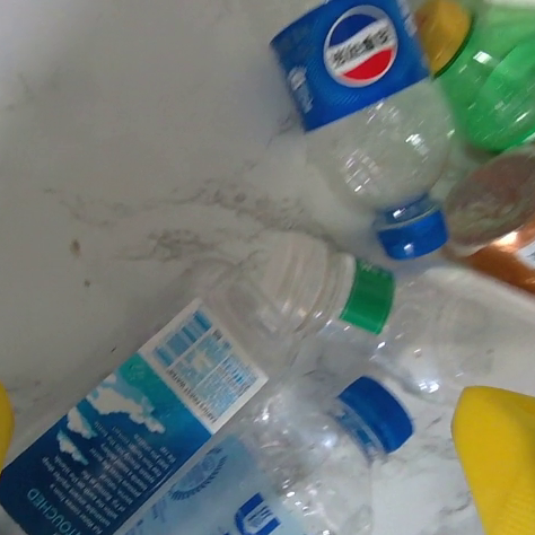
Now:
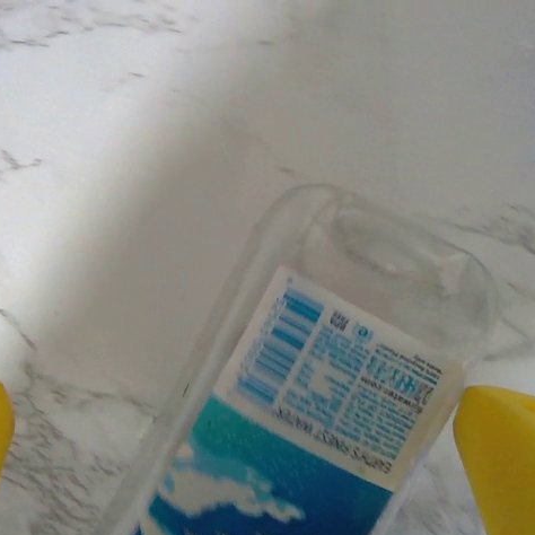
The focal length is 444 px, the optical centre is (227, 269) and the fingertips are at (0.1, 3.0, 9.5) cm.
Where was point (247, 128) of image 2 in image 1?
[14, 167]
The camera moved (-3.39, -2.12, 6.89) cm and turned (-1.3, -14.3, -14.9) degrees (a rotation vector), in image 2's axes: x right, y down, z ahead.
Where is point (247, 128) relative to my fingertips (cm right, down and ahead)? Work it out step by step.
Match in image 1: (14, 167)
Lens distortion: small
With the camera's turn undone = (14, 167) rotated by (1.3, 14.3, 14.9) degrees = (167, 130)
Shift in x = 167 - 247 = -80 px
Pixels from centre = 167 - 227 = -60 px
Depth = (focal length * move right - pixels from centre * move ahead) / shift = (444 * (-3.39) - (-60) * 6.89) / (-80) = (-1505.16 - (-413.4)) / (-80) = -1091.76 / (-80) = 13.6 cm
Right of the camera = (x - centre x) * depth / focal length = (247 - 227) * 13.6 / 444 = 0.6 cm
Down from the camera = (y - centre y) * depth / focal length = (128 - 269) * 13.6 / 444 = -4.3 cm
From the fingertips = (right, down, depth) - fingertips = (0.6, -4.3, 13.6) - (0.1, 3.0, 9.5) = (0.5, -7.3, 4.1) cm
Between the fingers? no
